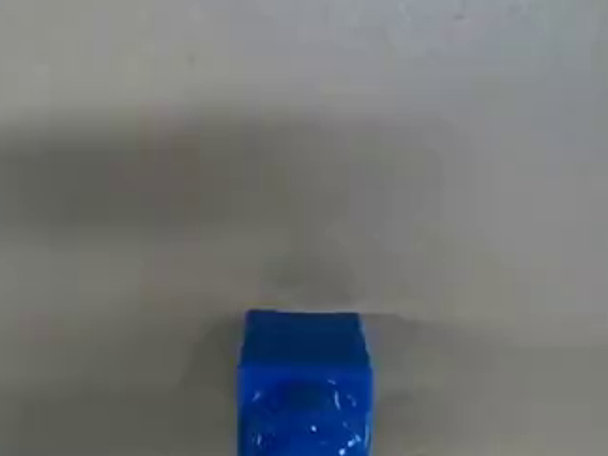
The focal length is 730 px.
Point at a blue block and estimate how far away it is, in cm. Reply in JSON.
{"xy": [302, 413], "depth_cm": 15.7}
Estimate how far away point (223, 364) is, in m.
0.202
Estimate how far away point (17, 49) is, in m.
0.184
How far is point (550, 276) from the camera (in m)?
0.193
